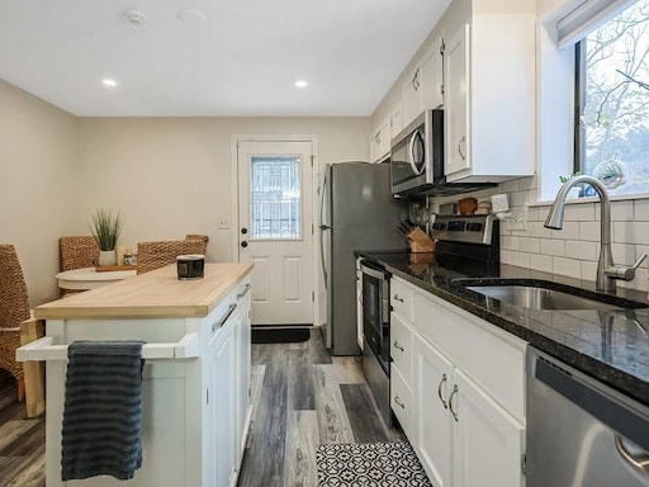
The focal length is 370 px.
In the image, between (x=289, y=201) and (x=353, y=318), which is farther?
(x=289, y=201)

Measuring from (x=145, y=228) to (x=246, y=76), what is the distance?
6.76 feet

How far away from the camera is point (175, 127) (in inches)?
156

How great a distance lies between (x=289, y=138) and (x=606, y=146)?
3.00 metres

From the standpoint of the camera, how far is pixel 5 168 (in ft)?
9.47

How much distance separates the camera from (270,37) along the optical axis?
2.36 metres

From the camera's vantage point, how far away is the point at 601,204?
1304 mm

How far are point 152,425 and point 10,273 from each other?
1.95 m

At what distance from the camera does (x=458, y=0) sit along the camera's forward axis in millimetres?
1978

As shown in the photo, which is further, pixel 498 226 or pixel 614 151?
pixel 498 226

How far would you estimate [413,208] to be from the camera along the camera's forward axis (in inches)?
129

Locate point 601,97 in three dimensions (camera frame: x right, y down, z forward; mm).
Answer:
(1196, -634, 1636)

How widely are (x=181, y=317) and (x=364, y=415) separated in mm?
1562

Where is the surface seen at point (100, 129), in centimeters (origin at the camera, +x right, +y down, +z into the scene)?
(-245, -124, 392)

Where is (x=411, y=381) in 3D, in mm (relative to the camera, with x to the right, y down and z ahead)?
(392, 626, 1691)

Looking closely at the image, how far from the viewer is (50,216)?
11.3 feet

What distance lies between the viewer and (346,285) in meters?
3.24

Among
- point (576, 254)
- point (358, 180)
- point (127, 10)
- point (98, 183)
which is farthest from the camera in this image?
point (98, 183)

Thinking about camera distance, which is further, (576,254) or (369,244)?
(369,244)

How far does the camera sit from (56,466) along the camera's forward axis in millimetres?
1018

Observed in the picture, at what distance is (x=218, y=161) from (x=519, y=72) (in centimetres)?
305

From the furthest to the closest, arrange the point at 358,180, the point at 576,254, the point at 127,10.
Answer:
the point at 358,180 → the point at 127,10 → the point at 576,254

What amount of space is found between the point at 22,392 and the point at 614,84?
367cm
